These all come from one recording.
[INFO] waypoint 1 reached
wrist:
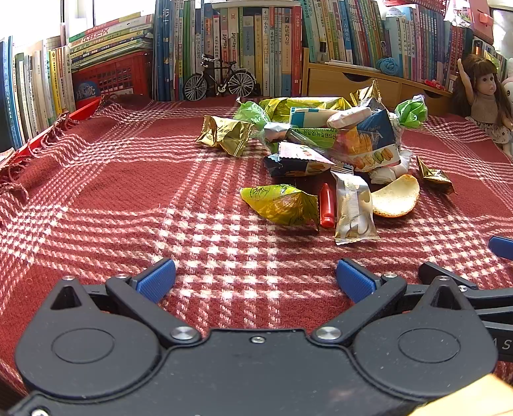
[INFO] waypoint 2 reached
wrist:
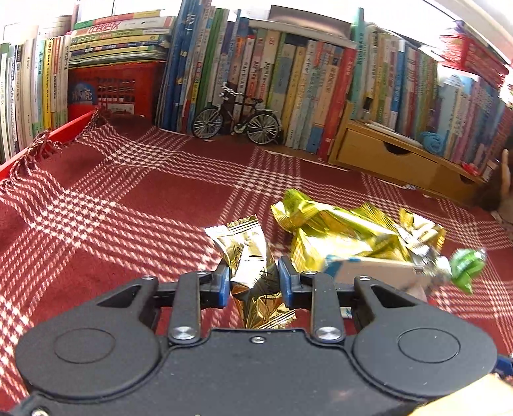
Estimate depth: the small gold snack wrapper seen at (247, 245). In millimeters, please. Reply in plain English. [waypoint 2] It's 146 mm away.
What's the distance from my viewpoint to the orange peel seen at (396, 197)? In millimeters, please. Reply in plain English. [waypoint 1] That's 204 mm.
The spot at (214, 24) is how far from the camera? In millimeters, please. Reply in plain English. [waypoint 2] 361 mm from the camera.
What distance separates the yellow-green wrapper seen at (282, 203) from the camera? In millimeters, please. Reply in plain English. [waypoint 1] 174 mm or so.
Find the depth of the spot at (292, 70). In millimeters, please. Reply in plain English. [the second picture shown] The camera is 426 mm from the spot at (292, 70).
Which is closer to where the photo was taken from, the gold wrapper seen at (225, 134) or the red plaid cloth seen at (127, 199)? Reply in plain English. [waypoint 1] The red plaid cloth, by the look of it.
